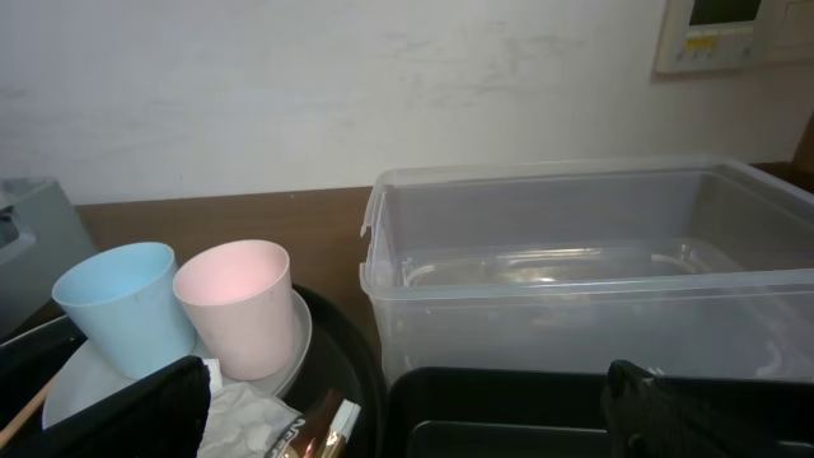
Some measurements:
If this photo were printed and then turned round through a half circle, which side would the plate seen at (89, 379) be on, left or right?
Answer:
right
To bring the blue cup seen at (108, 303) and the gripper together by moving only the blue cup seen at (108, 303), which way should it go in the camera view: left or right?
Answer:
right
